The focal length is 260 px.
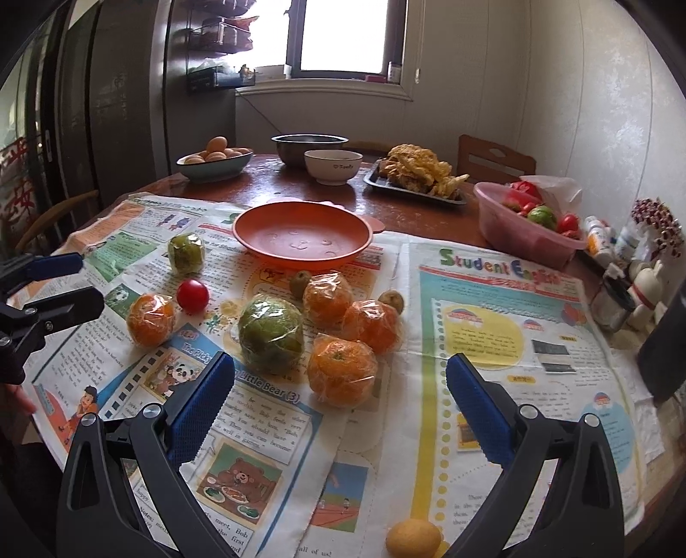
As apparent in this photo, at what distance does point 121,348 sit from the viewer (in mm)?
155

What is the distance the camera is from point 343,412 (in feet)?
0.481

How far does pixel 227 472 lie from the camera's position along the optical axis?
0.348ft

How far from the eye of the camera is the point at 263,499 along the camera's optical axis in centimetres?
9.8

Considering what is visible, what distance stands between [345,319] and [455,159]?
1349 mm

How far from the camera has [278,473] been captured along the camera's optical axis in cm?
11.1

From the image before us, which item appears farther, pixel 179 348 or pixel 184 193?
pixel 184 193

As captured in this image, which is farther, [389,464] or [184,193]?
[184,193]

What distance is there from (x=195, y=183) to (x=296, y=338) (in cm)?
51.4

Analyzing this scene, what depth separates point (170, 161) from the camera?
30.54 inches

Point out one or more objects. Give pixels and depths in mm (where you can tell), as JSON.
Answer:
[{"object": "big wrapped green fruit", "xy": [271, 334], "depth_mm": 147}, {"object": "yellow fruit", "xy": [412, 538]}, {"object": "orange plate", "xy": [302, 236], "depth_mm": 305}, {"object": "newspaper", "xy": [492, 300], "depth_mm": 243}]

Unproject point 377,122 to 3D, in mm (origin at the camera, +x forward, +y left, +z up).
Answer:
(1135, -190, 800)

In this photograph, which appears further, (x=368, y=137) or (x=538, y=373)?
(x=368, y=137)

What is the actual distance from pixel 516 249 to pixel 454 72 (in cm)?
120.7

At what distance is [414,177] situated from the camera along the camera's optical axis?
0.478 meters

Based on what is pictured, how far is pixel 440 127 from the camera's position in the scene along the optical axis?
1097 millimetres

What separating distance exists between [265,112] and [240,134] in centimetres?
18.3

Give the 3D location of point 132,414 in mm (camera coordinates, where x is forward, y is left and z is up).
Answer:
(117, 138, -87)
